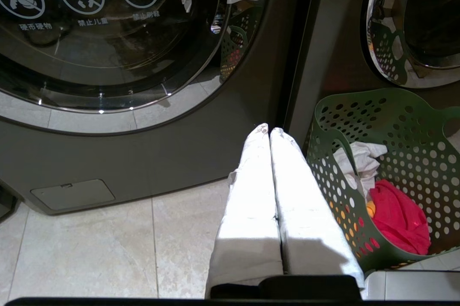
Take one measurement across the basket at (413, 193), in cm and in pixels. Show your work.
True size ~ 39.6 cm
Edges: (382, 88), (432, 256)
Apparent size = sqrt((432 - 382)**2 + (256 - 88)**2) = 175 px
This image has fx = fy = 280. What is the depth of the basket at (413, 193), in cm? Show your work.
Depth = focal length * true size / apparent size = 280 * 39.6 / 175 = 63.4 cm
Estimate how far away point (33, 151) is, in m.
0.554
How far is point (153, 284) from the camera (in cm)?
66.7
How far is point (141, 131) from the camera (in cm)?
58.3
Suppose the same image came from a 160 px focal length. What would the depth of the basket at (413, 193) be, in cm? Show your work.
Depth = focal length * true size / apparent size = 160 * 39.6 / 175 = 36.2 cm
